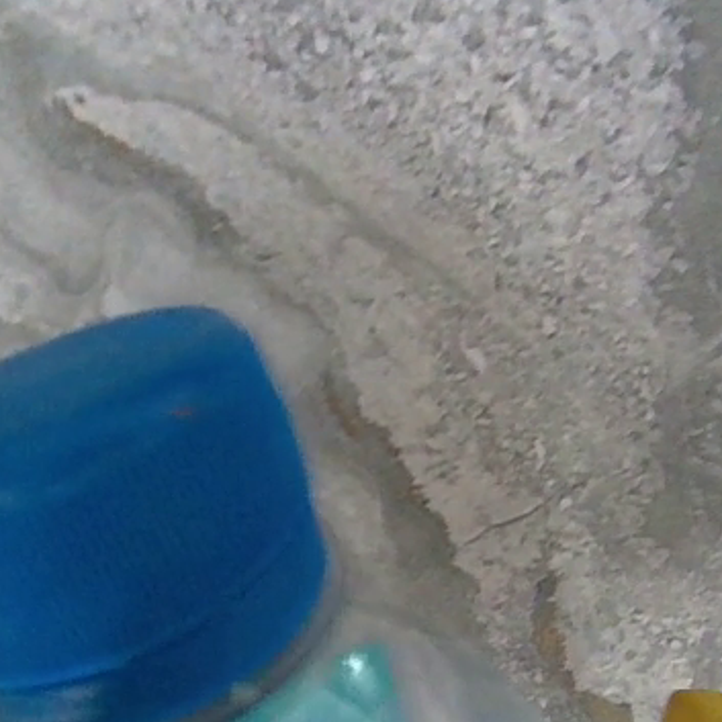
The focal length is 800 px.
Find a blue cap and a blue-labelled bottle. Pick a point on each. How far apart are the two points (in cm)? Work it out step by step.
Blue cap: at (86, 518), depth ≈ 6.4 cm
Blue-labelled bottle: at (187, 545), depth ≈ 6.8 cm
Gap across the image ≈ 0.8 cm
Depth gap = 6.8 - 6.4 = 0.4 cm
Total distance = sqrt(gap across the image^2 + depth gap^2) = sqrt(0.8^2 + 0.4^2) = 0.9 cm
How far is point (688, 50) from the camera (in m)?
0.085
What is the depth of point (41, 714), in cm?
6.9
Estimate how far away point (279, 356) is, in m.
0.090
